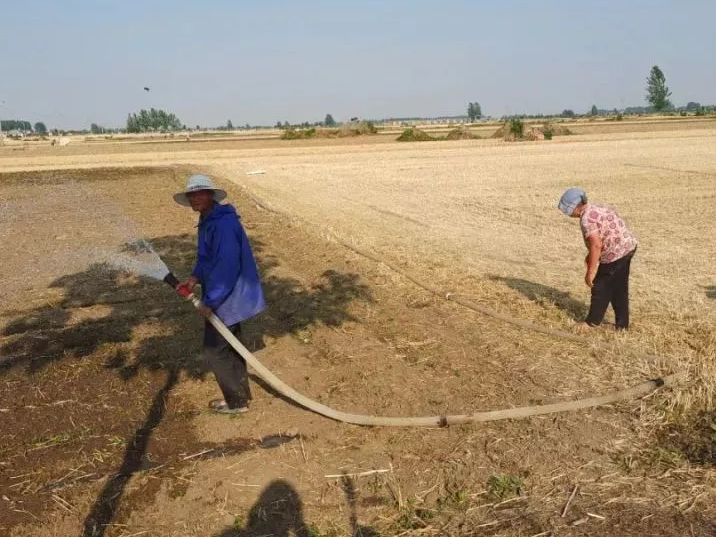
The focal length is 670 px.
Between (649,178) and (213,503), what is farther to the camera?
(649,178)

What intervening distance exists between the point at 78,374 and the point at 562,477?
15.8 feet

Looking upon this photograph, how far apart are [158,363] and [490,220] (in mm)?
10923

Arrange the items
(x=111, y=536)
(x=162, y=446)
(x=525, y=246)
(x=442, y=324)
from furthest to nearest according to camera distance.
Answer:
(x=525, y=246)
(x=442, y=324)
(x=162, y=446)
(x=111, y=536)

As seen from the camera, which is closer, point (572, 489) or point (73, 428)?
point (572, 489)

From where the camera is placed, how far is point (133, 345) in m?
7.70

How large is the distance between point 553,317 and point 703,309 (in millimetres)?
1928

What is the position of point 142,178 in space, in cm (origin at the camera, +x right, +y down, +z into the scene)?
(-947, -396, 2923)

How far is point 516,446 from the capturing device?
5.18 m

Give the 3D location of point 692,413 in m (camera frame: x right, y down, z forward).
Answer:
(2.70, 1.16, 5.49)

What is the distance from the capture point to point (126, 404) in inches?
246

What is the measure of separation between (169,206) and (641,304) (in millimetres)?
14800

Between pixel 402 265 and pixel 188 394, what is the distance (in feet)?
17.8

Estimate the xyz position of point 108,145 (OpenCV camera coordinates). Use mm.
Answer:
(-26634, -13141, 70784)

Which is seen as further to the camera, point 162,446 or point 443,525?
point 162,446

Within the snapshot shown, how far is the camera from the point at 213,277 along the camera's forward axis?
5.54m

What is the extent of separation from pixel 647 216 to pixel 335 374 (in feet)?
38.6

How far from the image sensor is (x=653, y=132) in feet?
195

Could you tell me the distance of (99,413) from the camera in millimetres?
6063

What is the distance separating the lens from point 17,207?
2022 centimetres

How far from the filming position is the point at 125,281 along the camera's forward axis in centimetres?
1056

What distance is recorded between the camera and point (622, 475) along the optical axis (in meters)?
4.75

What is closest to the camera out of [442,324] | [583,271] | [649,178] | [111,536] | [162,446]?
[111,536]
